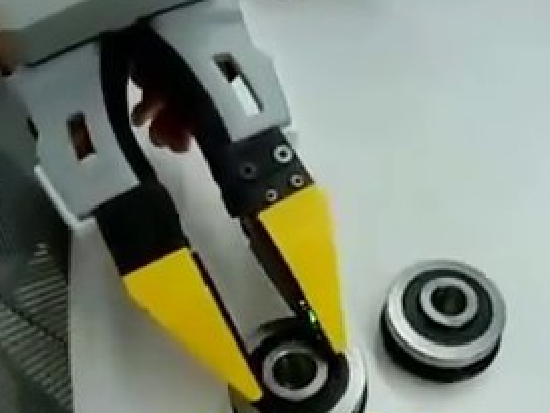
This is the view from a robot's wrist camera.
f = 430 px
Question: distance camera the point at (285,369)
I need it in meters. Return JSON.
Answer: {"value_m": 0.121}

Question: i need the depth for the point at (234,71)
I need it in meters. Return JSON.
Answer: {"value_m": 0.132}

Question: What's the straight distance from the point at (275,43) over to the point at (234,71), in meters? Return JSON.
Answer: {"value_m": 0.262}

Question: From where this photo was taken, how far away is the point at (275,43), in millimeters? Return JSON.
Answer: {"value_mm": 371}

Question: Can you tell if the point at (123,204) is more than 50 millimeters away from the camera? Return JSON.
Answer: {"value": true}

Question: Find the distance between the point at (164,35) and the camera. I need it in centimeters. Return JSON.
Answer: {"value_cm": 12.3}

